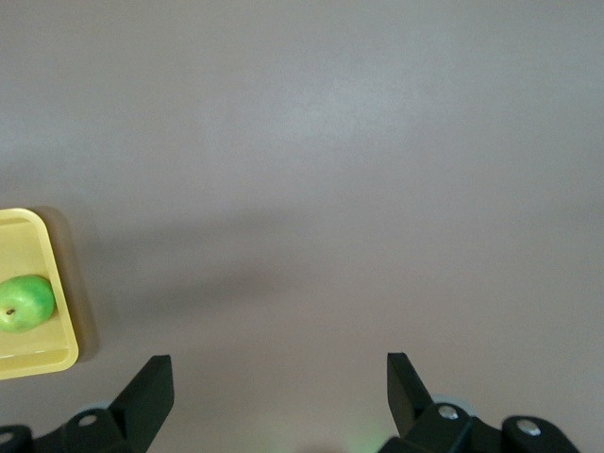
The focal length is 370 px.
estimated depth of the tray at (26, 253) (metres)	0.56
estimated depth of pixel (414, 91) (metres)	0.55
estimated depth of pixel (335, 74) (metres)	0.54
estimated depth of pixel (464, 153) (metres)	0.57
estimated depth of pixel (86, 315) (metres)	0.59
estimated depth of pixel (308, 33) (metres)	0.52
